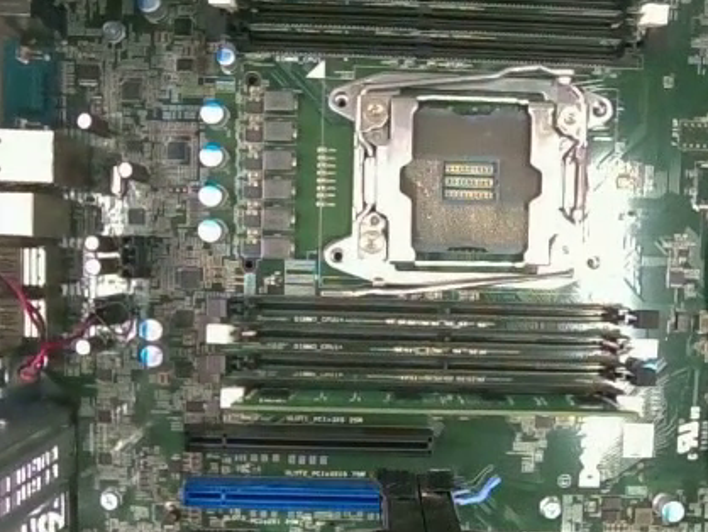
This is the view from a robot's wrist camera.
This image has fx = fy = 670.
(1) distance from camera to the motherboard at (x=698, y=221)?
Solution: 0.241 metres
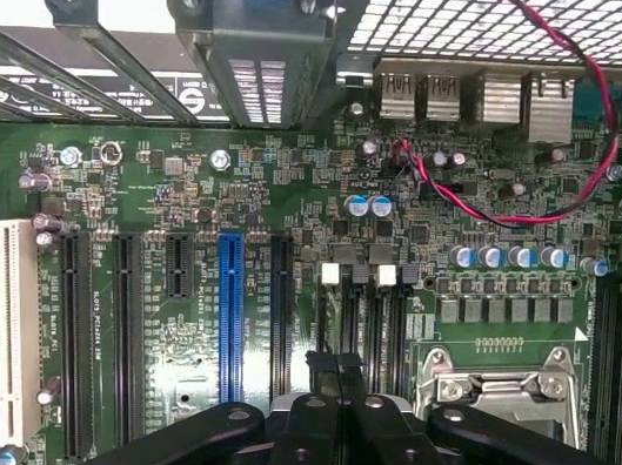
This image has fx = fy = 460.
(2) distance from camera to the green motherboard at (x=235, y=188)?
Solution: 0.189 metres
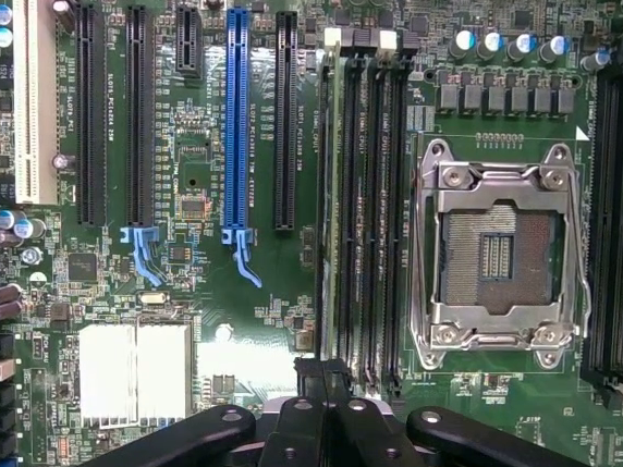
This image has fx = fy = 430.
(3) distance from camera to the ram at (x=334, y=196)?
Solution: 0.188 metres
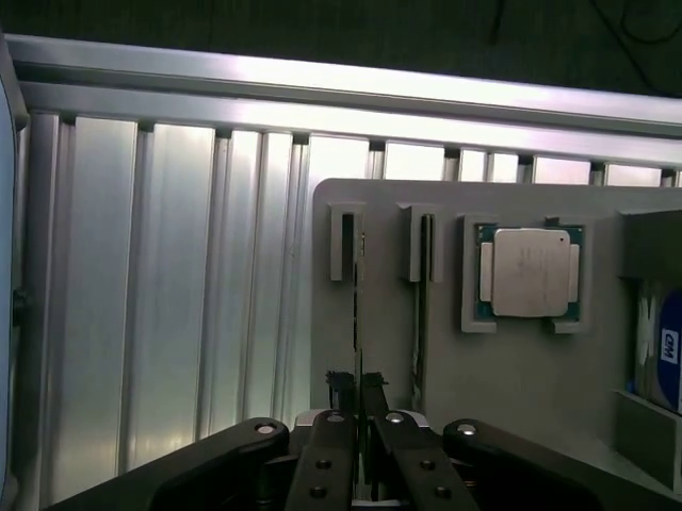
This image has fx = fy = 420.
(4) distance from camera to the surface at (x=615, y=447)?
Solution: 0.221 metres
